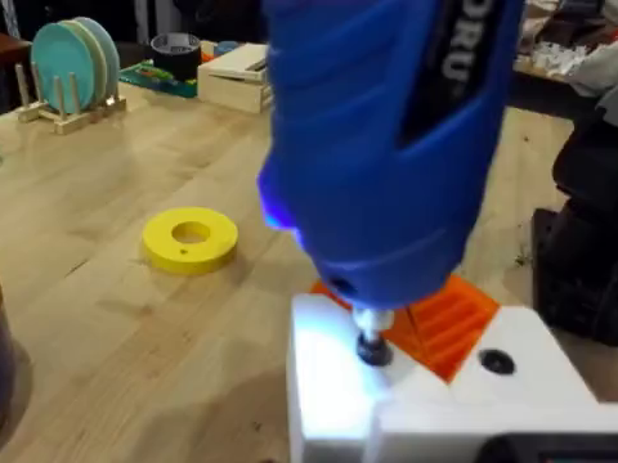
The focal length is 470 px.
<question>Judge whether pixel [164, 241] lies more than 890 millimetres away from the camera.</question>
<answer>no</answer>
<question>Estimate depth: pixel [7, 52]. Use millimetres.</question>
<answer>1190 millimetres</answer>
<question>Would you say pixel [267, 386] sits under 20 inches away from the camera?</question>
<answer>yes</answer>
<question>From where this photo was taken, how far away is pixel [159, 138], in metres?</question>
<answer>0.629 metres</answer>
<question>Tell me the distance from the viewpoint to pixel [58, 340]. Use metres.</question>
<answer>0.336 metres</answer>
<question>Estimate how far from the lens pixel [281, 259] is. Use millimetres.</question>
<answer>446 millimetres</answer>
